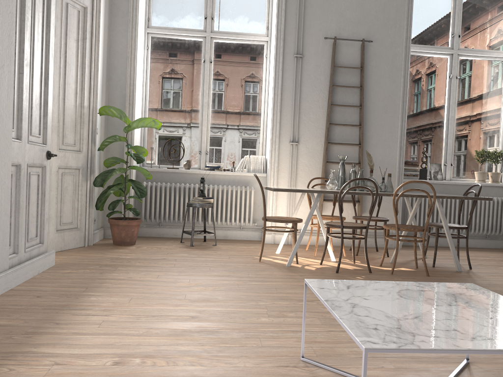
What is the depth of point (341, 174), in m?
4.861
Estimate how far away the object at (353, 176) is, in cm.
481.7
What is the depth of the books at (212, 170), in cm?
611.2
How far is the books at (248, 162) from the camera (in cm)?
618.0
